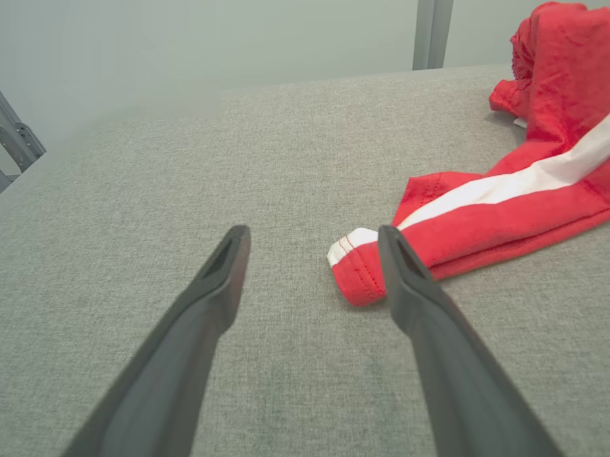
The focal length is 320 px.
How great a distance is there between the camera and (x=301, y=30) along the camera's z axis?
62.8 cm

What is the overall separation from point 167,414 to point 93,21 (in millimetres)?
775

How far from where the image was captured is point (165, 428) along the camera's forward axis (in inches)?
2.31

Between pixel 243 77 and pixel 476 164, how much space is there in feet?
1.970

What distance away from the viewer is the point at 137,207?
234 millimetres

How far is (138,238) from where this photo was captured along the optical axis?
0.212 m

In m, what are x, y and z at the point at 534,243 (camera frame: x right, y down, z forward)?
(0.120, 0.008, 0.168)

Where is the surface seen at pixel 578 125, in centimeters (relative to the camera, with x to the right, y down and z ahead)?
(17.2, -6.5, 19.6)

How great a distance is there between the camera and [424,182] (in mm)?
191

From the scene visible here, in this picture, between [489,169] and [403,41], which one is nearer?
[489,169]

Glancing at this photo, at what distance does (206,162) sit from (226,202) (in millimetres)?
60

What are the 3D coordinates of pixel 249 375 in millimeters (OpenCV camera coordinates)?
(-25, 67, 148)

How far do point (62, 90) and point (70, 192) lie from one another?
23.43 inches

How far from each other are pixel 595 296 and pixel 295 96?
0.294 metres

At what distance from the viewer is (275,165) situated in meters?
0.248

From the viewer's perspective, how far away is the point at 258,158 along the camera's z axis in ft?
0.843

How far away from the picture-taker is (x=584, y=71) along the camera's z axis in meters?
0.190

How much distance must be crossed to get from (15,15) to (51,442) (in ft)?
2.571

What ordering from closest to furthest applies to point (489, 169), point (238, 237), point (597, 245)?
point (238, 237) → point (597, 245) → point (489, 169)

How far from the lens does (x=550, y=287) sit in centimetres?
15.6

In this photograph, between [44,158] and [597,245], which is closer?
[597,245]

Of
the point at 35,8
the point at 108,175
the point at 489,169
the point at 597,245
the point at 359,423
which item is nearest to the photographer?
the point at 359,423

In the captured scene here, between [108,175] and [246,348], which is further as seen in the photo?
[108,175]
